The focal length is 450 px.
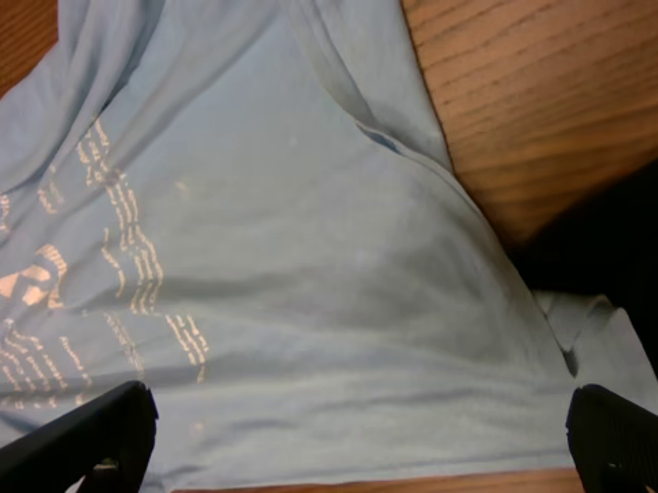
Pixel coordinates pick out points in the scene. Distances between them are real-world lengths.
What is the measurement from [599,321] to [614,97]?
103mm

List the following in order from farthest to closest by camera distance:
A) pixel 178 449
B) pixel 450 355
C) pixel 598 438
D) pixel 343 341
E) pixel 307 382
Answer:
pixel 178 449 → pixel 307 382 → pixel 343 341 → pixel 450 355 → pixel 598 438

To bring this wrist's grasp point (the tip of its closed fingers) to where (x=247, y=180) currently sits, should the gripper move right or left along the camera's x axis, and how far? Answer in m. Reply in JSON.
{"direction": "left", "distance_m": 0.054}

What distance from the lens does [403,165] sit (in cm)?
22.8

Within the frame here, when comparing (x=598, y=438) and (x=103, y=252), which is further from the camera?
(x=103, y=252)

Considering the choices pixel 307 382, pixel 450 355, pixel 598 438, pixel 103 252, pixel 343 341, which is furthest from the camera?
pixel 103 252

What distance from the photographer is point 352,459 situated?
0.982 feet

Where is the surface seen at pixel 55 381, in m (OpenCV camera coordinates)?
(-0.234, 0.116, 0.398)

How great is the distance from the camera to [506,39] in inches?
7.60

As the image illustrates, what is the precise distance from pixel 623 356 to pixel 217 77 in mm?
258

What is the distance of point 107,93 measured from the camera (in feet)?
0.94

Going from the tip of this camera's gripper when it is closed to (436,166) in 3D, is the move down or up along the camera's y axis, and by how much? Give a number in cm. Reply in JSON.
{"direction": "up", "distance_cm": 7.5}

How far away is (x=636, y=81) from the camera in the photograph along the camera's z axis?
17.8 centimetres

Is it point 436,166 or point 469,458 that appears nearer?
point 436,166

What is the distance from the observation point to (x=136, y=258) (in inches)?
12.56

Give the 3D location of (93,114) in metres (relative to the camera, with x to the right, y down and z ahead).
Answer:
(-0.151, -0.085, 0.296)

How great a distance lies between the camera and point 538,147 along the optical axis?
0.660 ft

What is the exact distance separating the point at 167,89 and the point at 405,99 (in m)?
0.14

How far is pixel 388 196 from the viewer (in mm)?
236

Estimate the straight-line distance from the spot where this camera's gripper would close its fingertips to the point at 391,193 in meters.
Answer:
0.16

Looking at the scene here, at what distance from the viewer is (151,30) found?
0.26m

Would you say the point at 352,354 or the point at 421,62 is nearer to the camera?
the point at 421,62

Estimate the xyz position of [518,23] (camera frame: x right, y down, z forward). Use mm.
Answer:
(84, -99, 190)

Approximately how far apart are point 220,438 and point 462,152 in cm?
27.4

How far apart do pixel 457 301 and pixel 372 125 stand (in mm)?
105

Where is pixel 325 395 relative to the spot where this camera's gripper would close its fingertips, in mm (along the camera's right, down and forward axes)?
(-8, 63, 197)

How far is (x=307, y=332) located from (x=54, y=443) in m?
0.22
